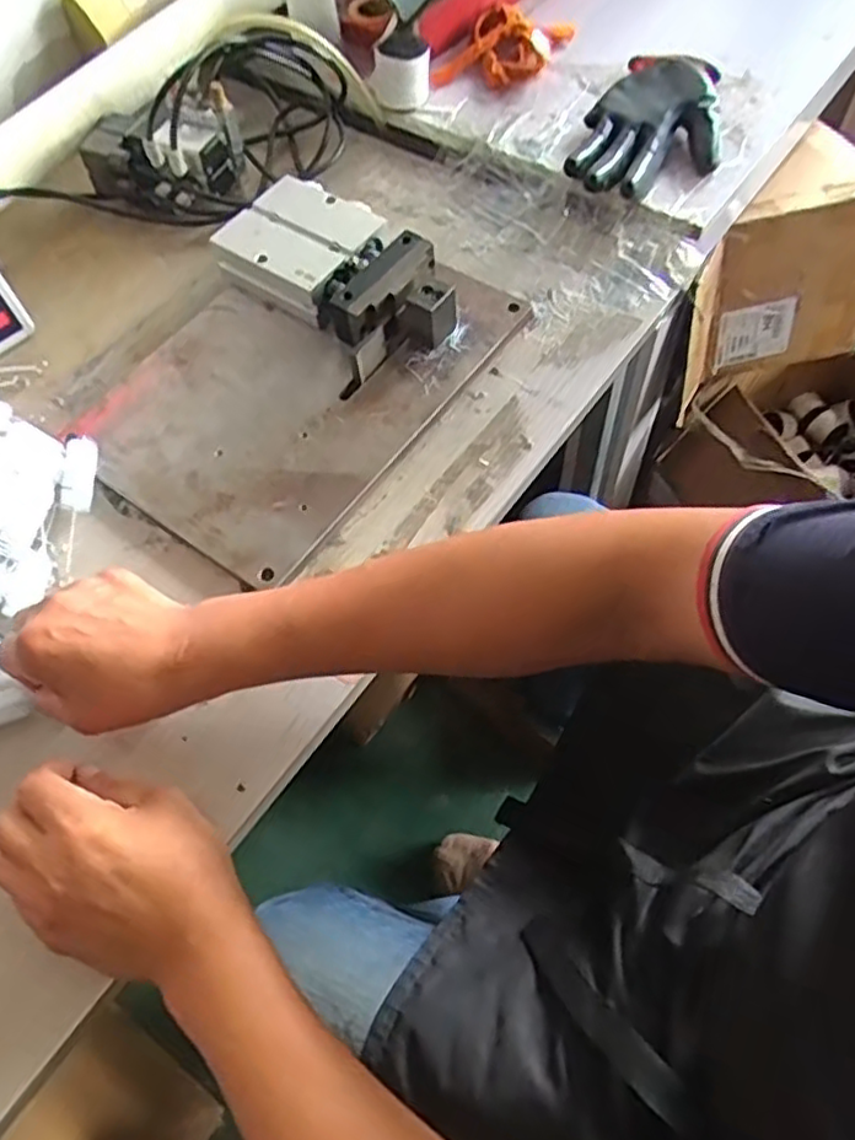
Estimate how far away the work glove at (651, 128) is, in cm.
64.0
